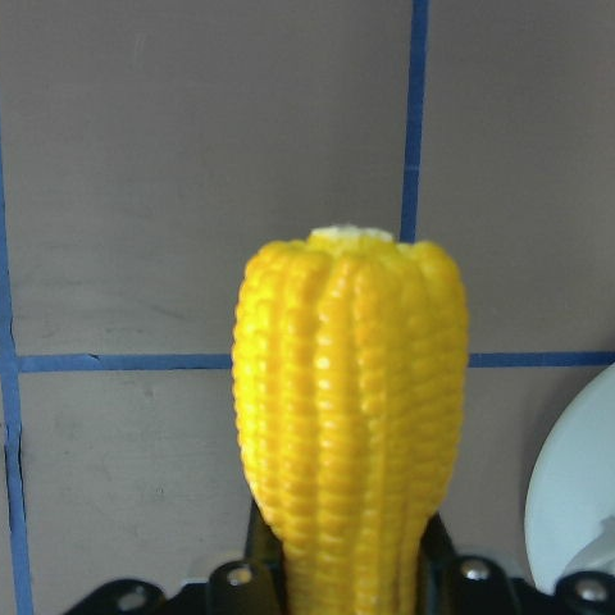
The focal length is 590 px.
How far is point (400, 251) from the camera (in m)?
0.122
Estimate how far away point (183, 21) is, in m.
0.327
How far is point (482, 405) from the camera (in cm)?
39.2
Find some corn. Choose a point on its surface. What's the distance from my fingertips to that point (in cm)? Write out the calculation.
Where the fingertips would meet: at (337, 522), depth ≈ 16.0 cm
Corn: at (349, 355), depth ≈ 11.3 cm
Forward = object depth - fingertip depth = 11.3 - 16.0 = -4.7 cm
Right of the fingertips ≈ -0.1 cm
Down from the fingertips ≈ -4.9 cm
Total distance = sqrt(forward^2 + right^2 + down^2) = sqrt((-4.7)^2 + (-0.1)^2 + (-4.9)^2) = 6.8 cm
